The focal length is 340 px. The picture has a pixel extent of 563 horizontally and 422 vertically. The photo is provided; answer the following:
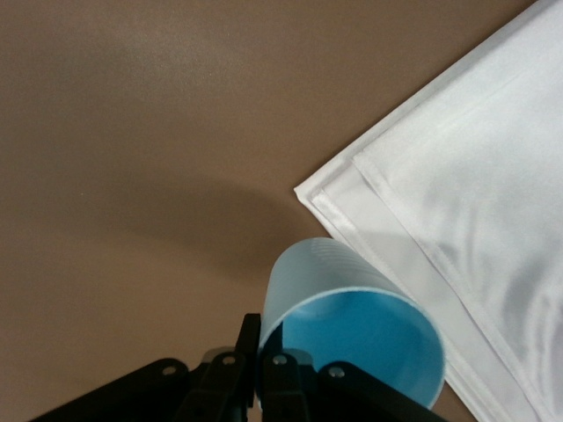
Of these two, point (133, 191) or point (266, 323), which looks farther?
point (133, 191)

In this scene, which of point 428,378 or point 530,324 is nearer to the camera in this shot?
point 428,378

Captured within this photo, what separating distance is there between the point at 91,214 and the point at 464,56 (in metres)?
0.287

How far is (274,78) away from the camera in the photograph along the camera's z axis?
0.227 m

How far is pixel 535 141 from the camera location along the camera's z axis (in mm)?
222

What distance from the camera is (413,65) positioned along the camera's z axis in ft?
0.716

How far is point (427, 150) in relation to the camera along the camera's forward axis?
0.227 metres

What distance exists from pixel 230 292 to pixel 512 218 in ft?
0.703

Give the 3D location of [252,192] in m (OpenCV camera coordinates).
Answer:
(-0.023, -0.016, 0.248)

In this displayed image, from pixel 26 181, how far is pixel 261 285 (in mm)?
197

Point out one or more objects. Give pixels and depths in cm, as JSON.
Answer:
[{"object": "cup", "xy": [352, 329], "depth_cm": 19.9}]

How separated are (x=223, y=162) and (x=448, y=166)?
155 millimetres

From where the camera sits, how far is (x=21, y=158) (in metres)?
0.255

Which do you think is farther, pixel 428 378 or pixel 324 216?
pixel 324 216

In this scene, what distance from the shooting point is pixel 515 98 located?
0.215 m

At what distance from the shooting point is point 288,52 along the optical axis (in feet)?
0.728

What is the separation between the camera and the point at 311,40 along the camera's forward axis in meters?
0.219

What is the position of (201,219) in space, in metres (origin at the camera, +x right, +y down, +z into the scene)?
(-0.063, 0.003, 0.258)
